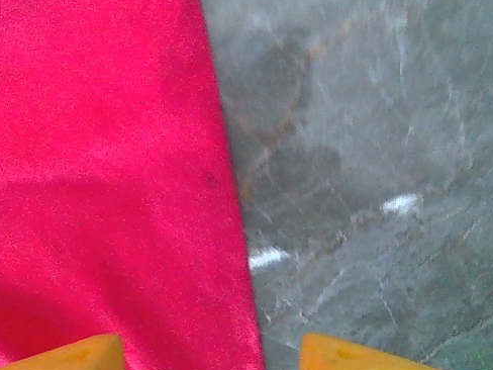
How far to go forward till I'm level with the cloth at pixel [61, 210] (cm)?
The cloth at pixel [61, 210]: 5.3 centimetres.
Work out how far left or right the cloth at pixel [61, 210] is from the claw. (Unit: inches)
About 2.0 inches left, I think.
